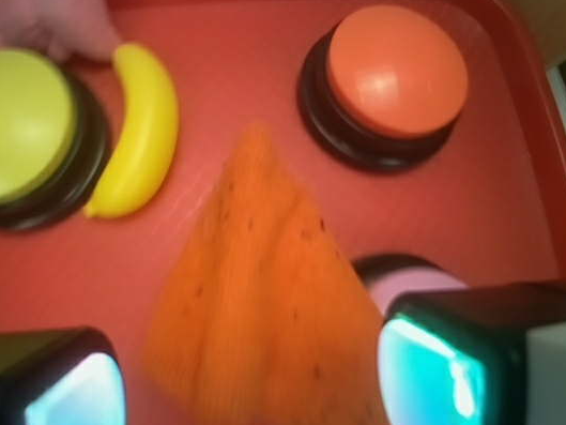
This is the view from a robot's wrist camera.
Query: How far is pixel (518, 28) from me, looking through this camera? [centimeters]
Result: 20.8 centimeters
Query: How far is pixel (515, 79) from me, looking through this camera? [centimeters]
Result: 21.4 centimeters
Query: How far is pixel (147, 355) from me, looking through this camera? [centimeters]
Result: 15.7 centimeters
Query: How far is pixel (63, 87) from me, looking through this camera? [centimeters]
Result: 15.6 centimeters
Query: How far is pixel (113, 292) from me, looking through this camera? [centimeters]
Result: 16.3 centimeters
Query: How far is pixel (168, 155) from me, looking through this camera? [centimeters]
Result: 17.1 centimeters
